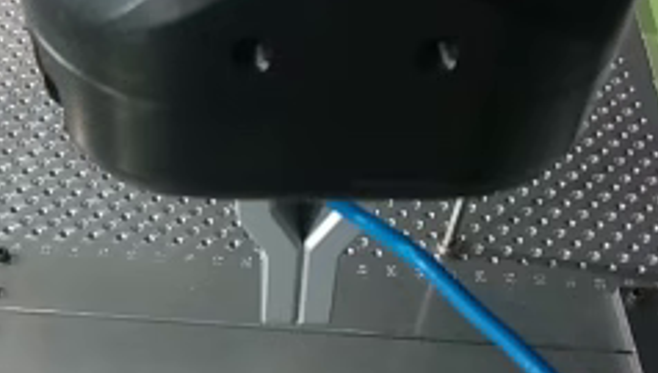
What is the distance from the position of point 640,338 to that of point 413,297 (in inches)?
5.63

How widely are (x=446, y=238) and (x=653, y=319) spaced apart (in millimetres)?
140

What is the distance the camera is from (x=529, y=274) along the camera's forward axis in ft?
1.94

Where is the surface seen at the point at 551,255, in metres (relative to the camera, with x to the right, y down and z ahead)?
(0.154, 0.049, 0.604)

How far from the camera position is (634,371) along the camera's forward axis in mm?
540

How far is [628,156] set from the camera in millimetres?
688

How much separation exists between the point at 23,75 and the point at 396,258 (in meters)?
0.35

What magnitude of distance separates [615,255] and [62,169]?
15.86 inches

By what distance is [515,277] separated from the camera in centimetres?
58.7

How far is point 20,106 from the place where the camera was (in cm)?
66.3

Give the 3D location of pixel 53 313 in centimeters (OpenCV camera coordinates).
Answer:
(-17.7, 8.1, 52.3)

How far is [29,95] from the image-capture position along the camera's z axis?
675mm

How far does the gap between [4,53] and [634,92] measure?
21.03 inches

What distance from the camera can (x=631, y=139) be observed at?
0.70 meters

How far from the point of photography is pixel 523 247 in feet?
1.99

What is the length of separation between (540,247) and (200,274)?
24.0 cm

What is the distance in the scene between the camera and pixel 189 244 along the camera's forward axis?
0.58 metres

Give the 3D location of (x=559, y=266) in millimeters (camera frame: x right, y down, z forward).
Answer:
(158, 56, 598)
